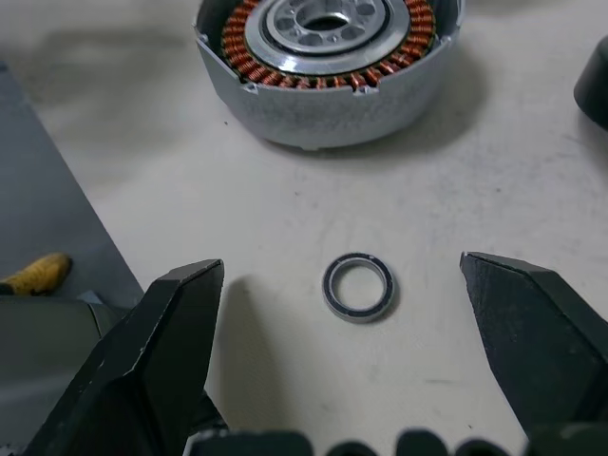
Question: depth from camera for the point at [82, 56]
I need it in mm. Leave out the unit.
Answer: 181

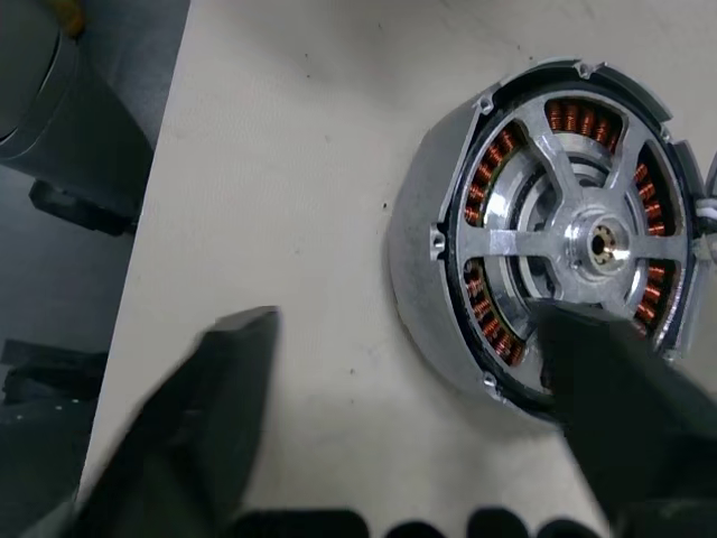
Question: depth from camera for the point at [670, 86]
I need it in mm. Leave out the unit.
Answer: 173

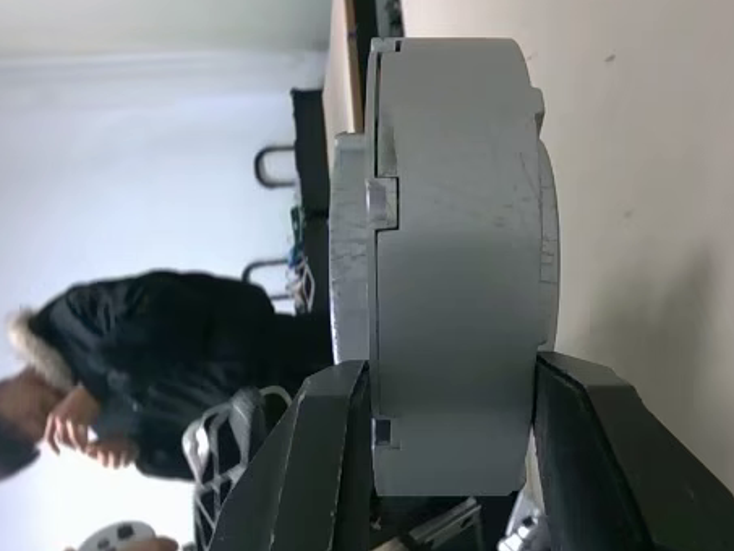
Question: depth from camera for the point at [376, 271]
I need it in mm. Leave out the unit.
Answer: 94

